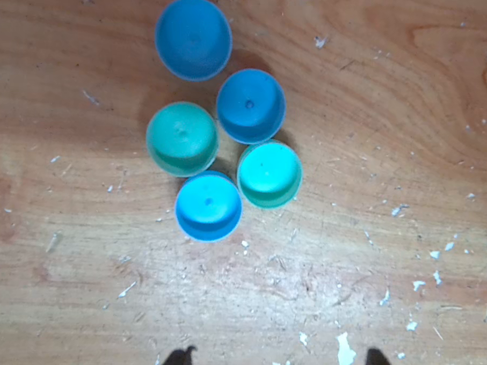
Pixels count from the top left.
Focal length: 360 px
Would you mind estimating how wide the blue cap @ 252,98 is?
(A) 1.6 inches
(B) 1.1 inches
Answer: B
how far away is the blue cap @ 252,98 from the camera in this shot
(A) 10.6 inches
(B) 5.5 inches
Answer: B
